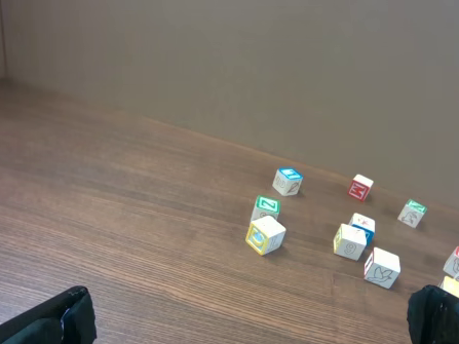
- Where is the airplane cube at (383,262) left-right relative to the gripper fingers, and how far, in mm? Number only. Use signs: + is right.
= 142
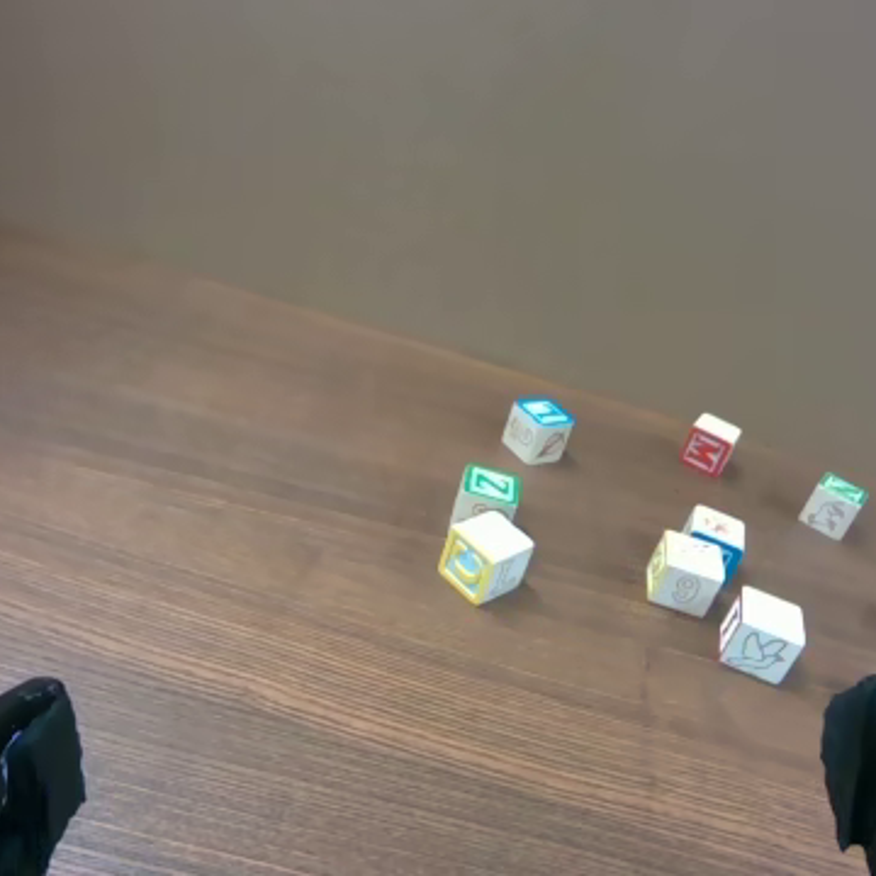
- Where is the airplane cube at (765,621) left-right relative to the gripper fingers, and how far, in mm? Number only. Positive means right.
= 142
